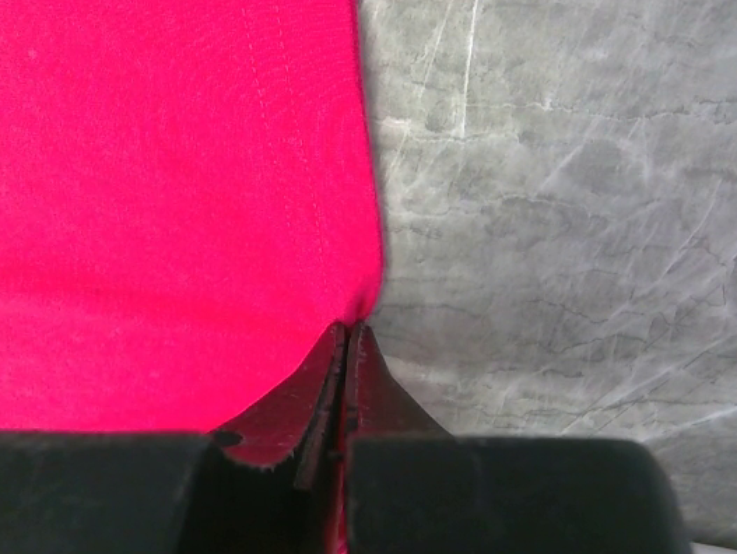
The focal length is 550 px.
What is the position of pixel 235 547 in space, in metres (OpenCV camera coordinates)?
(-0.010, 0.021, 0.043)

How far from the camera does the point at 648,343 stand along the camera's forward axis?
14.5 cm

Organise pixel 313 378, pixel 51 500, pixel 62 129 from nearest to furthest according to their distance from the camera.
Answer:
pixel 51 500 → pixel 313 378 → pixel 62 129

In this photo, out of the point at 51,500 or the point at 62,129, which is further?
the point at 62,129

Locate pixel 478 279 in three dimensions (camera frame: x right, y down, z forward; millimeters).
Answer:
(28, 1, 139)

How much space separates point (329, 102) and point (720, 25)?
0.08m

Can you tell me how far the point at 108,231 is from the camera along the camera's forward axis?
13.9cm

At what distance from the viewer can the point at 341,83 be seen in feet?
0.37

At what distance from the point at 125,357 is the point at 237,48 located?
3.88 inches

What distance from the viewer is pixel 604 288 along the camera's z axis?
0.450ft

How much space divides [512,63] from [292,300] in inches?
3.06

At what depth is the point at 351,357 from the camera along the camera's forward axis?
0.12 m

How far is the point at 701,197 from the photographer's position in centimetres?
12.2

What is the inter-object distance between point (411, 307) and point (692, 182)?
0.07m

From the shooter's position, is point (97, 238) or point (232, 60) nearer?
point (232, 60)

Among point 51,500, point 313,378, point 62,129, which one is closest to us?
point 51,500

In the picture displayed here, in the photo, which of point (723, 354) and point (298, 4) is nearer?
point (298, 4)

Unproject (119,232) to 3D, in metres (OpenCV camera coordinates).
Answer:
(-0.063, -0.011, 0.139)

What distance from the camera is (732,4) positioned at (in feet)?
0.33

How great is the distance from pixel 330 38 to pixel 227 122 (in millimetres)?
30

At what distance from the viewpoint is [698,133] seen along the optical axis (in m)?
0.11

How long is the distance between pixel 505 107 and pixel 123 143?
86mm

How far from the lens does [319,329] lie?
0.15 metres
